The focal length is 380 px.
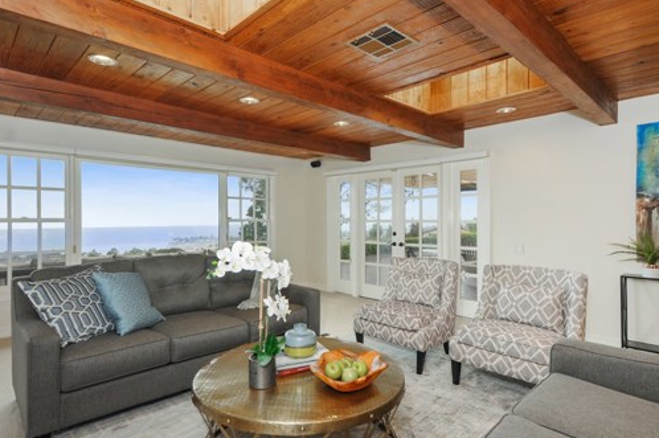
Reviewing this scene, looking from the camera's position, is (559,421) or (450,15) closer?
(559,421)

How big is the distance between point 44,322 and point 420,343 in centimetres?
254

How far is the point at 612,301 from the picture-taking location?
378cm

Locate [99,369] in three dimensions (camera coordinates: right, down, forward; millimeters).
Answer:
(-1334, 876, 2192)

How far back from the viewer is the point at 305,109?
3820 mm

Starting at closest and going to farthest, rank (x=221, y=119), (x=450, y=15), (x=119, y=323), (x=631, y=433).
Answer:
(x=631, y=433), (x=450, y=15), (x=119, y=323), (x=221, y=119)

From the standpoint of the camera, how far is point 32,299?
2.27 meters

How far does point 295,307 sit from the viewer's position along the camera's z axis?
3.35 m

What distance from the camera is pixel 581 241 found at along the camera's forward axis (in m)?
3.94

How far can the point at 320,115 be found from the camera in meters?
4.04

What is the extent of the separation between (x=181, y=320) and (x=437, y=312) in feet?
6.73

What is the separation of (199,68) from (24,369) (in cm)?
193

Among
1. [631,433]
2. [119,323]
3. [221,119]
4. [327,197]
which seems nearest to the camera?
[631,433]

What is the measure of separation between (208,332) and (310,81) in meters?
1.99

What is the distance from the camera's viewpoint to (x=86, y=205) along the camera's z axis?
4.54m

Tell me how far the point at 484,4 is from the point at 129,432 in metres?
2.89

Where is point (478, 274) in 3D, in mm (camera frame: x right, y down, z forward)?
(1839, 687, 4758)

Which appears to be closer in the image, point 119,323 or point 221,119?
point 119,323

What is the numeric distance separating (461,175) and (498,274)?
6.88ft

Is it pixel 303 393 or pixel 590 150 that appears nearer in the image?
pixel 303 393

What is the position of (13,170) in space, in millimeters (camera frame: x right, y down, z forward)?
(-3421, -531, 4083)

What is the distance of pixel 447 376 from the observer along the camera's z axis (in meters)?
2.98

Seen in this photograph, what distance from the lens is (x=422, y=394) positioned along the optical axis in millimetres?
2658
